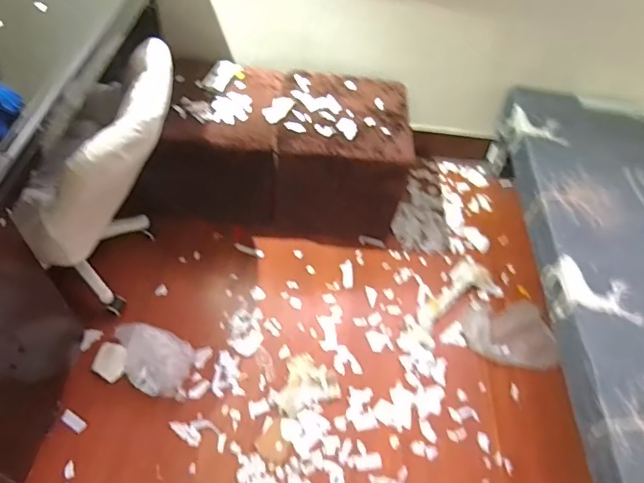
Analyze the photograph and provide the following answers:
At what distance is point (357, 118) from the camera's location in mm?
1472

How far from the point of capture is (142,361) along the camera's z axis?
125.2 centimetres

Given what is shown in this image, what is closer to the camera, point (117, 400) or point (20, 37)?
point (20, 37)

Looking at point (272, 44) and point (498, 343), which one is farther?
point (272, 44)

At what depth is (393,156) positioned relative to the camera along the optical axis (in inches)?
54.92

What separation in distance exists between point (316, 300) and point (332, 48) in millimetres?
889

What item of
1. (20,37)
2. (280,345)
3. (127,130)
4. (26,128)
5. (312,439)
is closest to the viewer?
(26,128)

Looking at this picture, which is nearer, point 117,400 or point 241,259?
point 117,400

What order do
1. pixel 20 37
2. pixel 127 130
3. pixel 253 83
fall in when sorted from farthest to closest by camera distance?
pixel 253 83, pixel 20 37, pixel 127 130

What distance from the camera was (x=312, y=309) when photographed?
146.5 cm

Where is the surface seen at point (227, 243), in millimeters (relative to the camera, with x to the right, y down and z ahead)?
(-315, 7, 1592)

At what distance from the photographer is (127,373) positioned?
50.62 inches

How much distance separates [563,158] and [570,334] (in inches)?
23.81

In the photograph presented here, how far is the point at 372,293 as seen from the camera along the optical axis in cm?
152.0

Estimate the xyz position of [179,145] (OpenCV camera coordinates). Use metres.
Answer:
(-0.430, -0.292, 1.437)

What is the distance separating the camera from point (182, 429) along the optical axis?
4.020 feet

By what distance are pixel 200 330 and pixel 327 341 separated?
1.360 feet

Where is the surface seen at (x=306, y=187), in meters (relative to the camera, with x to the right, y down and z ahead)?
(-0.048, -0.169, 1.488)

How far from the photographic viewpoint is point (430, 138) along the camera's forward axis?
1.957 metres

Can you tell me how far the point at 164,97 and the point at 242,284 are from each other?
626 mm

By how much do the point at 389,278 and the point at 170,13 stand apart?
3.591ft

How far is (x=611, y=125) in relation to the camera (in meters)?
1.565

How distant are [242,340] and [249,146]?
0.566m
